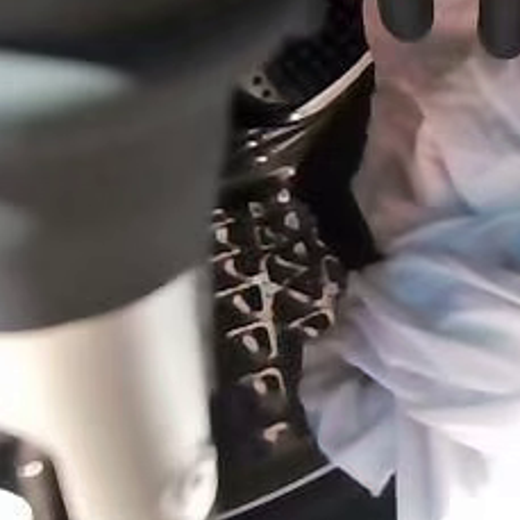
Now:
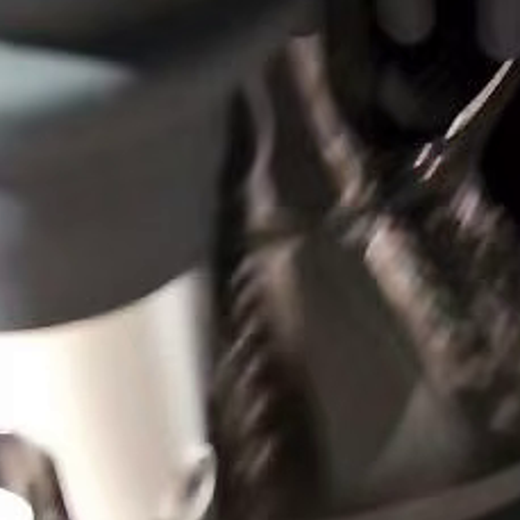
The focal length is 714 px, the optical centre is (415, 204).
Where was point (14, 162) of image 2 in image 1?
on the gripper
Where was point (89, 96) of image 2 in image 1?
on the gripper
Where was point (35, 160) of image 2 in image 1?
on the gripper
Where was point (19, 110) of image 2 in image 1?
on the gripper
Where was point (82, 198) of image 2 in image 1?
on the gripper
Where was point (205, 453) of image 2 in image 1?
on the gripper
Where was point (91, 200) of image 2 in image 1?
on the gripper
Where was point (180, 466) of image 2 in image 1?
on the gripper
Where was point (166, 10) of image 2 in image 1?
on the gripper
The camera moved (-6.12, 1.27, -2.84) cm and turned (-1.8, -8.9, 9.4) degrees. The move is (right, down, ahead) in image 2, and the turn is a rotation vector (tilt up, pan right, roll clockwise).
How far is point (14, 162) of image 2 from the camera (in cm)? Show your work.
In image 1: it moves with the camera, so can't triangulate
Depth by eye ≈ 5.5 cm
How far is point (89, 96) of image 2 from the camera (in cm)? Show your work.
In image 1: it moves with the camera, so can't triangulate
Depth by eye ≈ 5.5 cm
